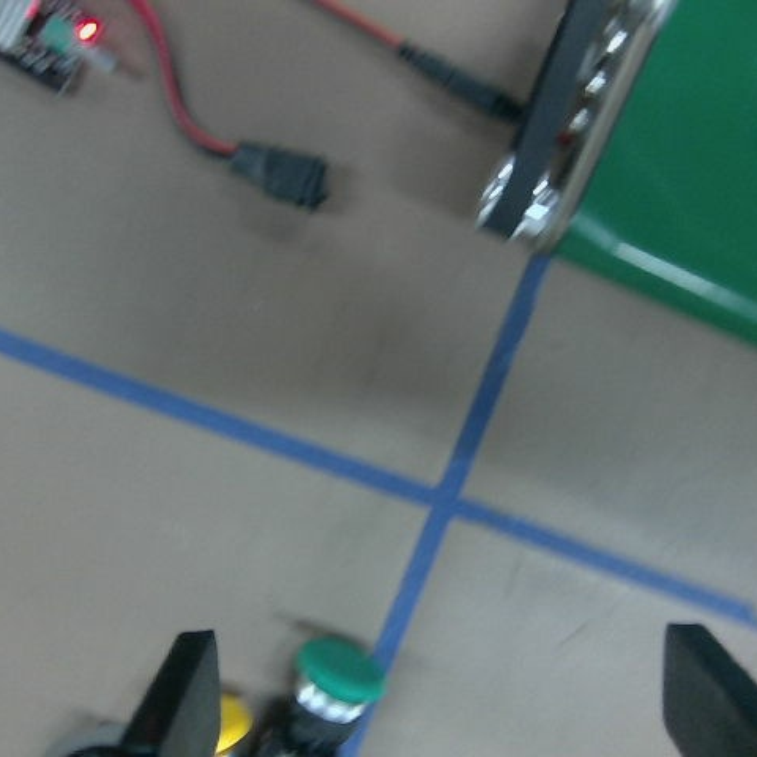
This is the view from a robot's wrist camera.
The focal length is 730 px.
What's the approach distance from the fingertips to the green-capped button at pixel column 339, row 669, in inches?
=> Still 4.9 inches.
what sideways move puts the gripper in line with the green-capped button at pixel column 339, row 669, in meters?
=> Something like 0.029 meters to the left.
